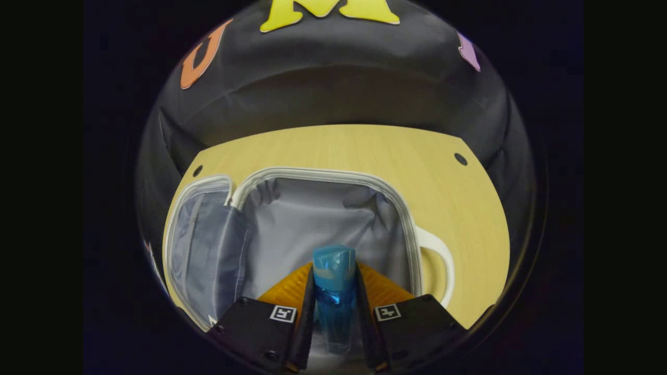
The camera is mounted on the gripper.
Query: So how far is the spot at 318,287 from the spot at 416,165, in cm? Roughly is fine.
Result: 34 cm
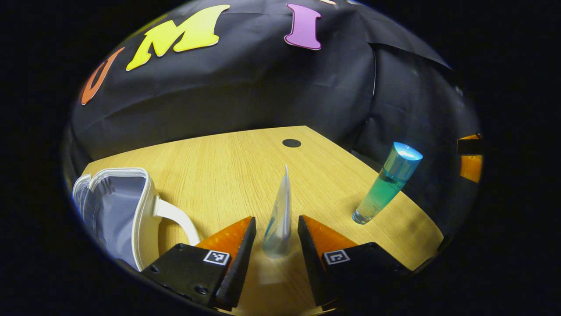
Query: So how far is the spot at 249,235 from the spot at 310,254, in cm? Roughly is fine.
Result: 5 cm
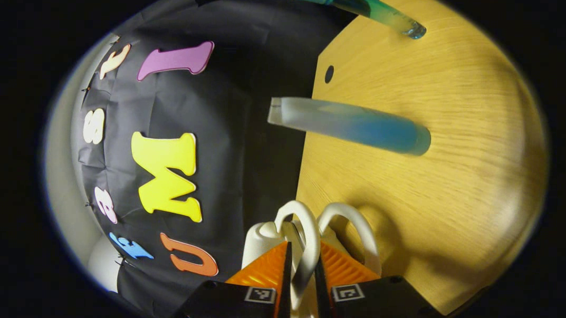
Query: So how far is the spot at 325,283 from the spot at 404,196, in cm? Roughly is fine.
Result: 9 cm
